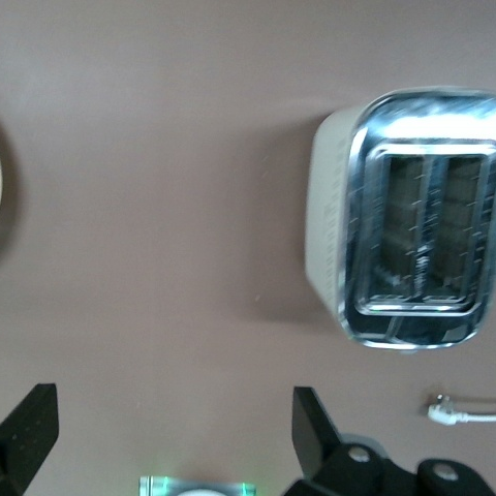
- need the TCP aimed at the toaster at (414, 167), camera frame up or down? Tell me briefly.
- Needs to go up.
- How far ahead of your fingertips is the toaster at (414, 167), counting only the way the gripper faces? Tell me briefly.
- I'd say 224 mm.
- Does the toaster at (414, 167) appear on the left or right relative to the tool tip? Tell me briefly.
- Right!
